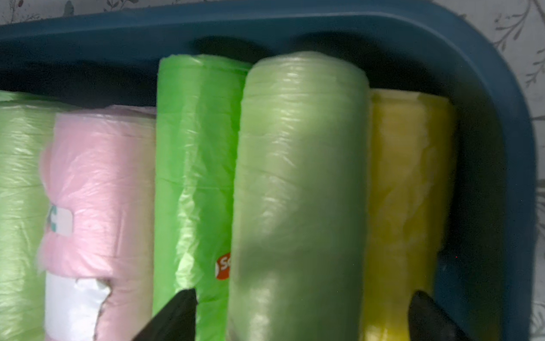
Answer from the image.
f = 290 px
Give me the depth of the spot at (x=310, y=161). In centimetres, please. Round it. about 9 centimetres
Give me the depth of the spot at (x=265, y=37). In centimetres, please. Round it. about 11 centimetres
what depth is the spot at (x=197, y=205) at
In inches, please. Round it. about 4 inches
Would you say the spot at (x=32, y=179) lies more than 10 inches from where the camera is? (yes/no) no
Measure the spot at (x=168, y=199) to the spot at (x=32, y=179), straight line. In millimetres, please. about 79 millimetres
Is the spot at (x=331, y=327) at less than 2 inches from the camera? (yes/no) no
